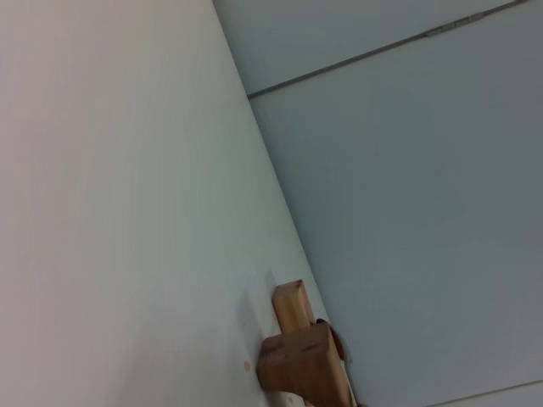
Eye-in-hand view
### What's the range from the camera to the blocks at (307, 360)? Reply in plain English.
By my estimate, the blocks at (307, 360) are 18.7 cm from the camera.

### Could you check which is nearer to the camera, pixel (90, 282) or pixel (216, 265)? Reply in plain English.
In the comparison between pixel (90, 282) and pixel (216, 265), the closer to the camera is pixel (90, 282).

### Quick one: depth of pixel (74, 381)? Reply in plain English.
Pixel (74, 381) is at a depth of 8.9 cm.

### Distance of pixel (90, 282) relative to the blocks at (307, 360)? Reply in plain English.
Going straight from the blocks at (307, 360) to pixel (90, 282) covers 10.6 cm.

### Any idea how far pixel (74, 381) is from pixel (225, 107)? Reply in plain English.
Measured point to point, pixel (74, 381) and pixel (225, 107) are 25.8 cm apart.

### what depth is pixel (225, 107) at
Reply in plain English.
Measured from the camera, pixel (225, 107) is 32.9 cm away.

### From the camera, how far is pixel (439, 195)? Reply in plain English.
Seen from the camera, pixel (439, 195) lies at a depth of 49.1 cm.

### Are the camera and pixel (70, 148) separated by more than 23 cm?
No

